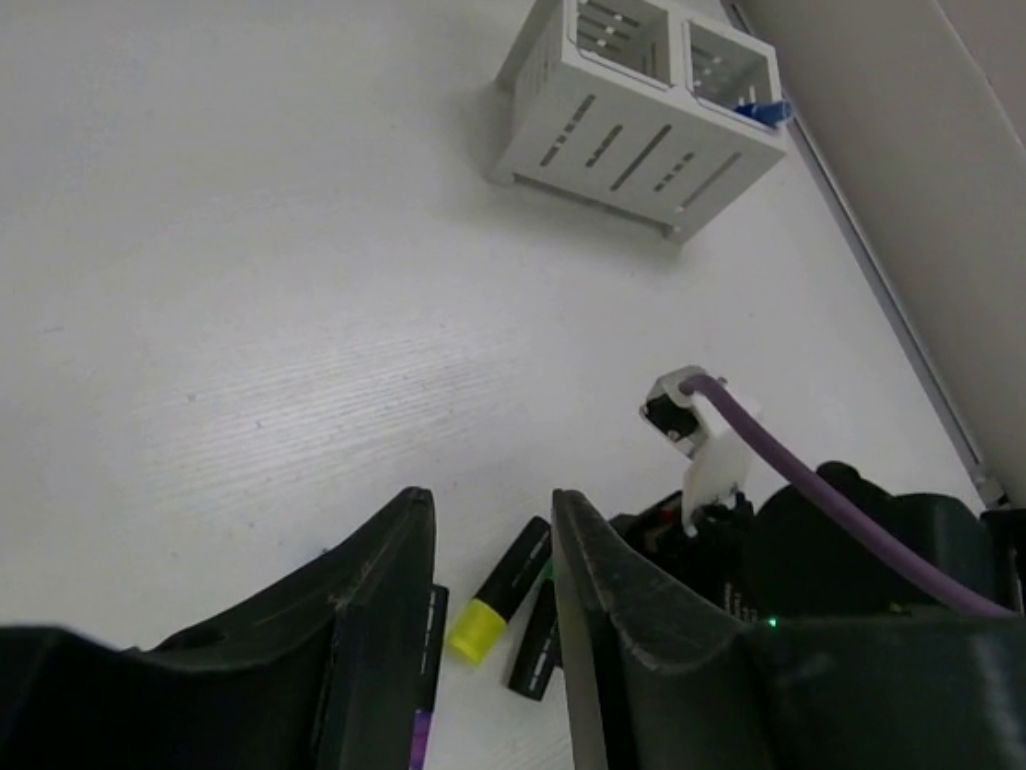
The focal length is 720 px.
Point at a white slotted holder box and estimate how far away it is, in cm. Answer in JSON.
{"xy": [627, 81], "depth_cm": 47.5}
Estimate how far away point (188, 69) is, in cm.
49.2
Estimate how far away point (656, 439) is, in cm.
55.8
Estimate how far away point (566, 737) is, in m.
0.455
